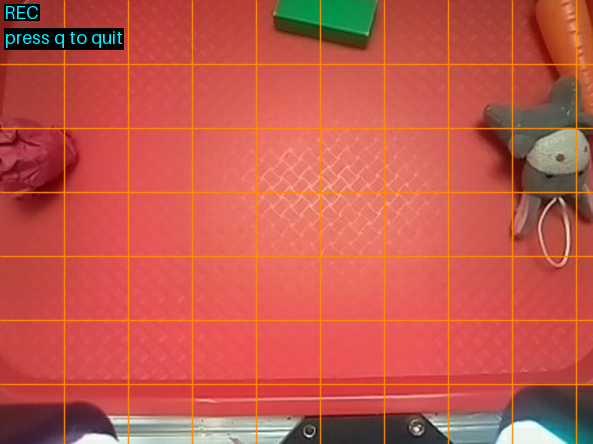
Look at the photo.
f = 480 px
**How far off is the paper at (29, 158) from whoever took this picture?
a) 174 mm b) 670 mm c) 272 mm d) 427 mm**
c

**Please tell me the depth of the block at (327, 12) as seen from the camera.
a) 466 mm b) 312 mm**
b

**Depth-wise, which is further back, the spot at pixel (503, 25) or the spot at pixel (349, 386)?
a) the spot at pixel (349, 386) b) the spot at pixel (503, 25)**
b

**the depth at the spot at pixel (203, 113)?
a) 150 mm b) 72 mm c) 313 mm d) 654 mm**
c

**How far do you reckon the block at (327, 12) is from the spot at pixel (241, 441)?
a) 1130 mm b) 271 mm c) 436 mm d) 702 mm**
b

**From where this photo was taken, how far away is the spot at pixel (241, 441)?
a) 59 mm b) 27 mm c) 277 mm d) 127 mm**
c

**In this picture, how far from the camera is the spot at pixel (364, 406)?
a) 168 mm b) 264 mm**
b

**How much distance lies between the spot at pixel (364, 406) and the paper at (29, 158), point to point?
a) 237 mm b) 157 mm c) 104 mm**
a

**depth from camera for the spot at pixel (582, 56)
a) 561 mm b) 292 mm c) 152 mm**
b

